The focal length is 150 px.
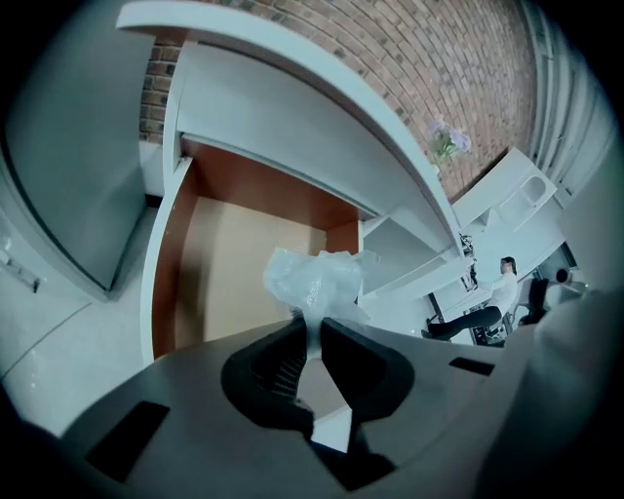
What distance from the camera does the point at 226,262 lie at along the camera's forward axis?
0.755 feet

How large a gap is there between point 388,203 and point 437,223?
0.21 metres

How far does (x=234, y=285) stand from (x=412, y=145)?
296 millimetres

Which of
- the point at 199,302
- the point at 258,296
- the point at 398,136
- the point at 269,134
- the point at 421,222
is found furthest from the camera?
the point at 421,222

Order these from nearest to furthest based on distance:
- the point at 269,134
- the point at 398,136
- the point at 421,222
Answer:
the point at 398,136, the point at 269,134, the point at 421,222

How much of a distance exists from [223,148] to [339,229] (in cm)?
25.9

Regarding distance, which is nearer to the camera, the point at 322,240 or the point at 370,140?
the point at 370,140

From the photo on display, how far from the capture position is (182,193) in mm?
139

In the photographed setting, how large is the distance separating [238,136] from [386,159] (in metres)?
0.16

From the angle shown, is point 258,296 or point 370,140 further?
point 258,296

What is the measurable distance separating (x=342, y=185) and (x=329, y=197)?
33 mm

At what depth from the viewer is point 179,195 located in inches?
5.20

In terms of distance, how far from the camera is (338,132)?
0.376 feet

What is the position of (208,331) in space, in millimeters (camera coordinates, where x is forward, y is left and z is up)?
(193, 170, -138)

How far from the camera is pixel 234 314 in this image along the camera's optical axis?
0.22m

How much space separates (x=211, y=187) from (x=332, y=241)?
0.855ft

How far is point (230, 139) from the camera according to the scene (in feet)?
0.39

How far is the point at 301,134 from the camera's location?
119mm

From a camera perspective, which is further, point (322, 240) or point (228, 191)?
point (322, 240)

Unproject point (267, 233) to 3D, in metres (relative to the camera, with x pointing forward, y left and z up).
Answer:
(0.280, 0.087, 0.028)

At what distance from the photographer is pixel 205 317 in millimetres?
195

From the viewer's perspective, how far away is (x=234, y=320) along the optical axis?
219 mm

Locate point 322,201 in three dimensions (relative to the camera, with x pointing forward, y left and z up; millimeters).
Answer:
(231, -16, 75)
